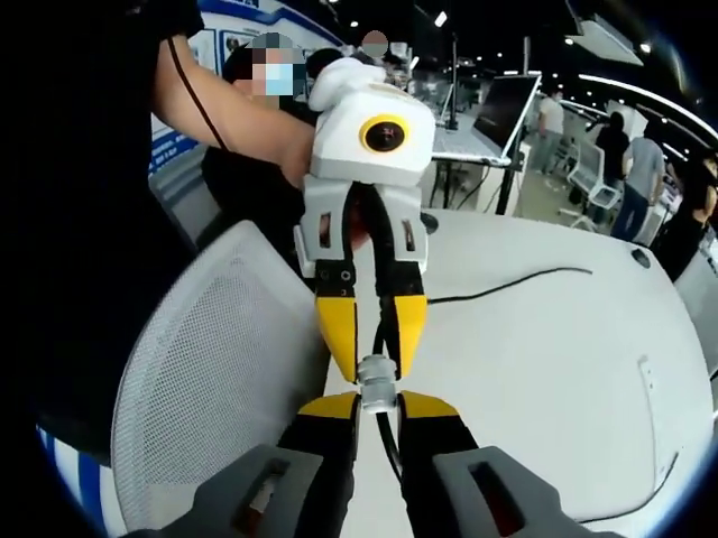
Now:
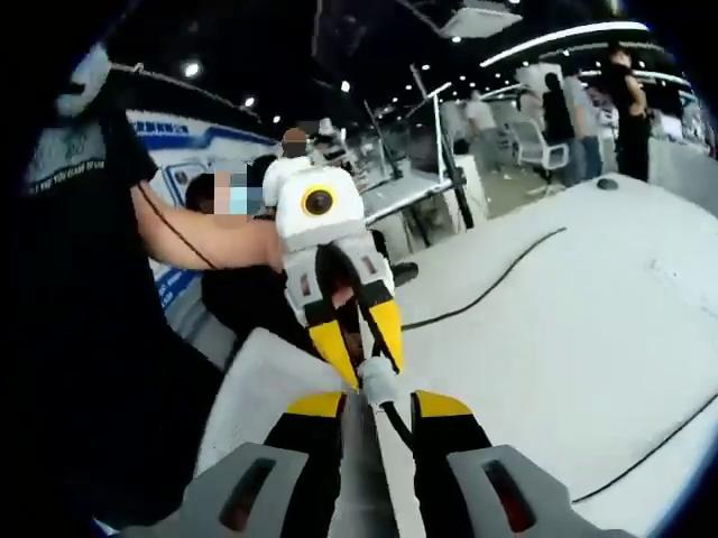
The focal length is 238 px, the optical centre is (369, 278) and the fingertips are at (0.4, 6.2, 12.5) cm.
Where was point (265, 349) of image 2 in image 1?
[245, 245]
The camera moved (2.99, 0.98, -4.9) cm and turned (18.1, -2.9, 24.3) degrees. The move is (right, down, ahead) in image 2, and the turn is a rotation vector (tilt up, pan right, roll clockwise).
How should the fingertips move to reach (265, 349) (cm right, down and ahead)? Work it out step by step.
Match in image 1: (245, 245)
Lens distortion: too large to triangulate
Estimated depth ≈ 32.5 cm
Right of the camera ≈ -15.8 cm
Down from the camera ≈ 10.8 cm
From the fingertips = (right, down, depth) - fingertips = (-15.8, 10.8, 32.5) - (0.4, 6.2, 12.5) = (-16.2, 4.6, 20.0) cm
Between the fingers? no
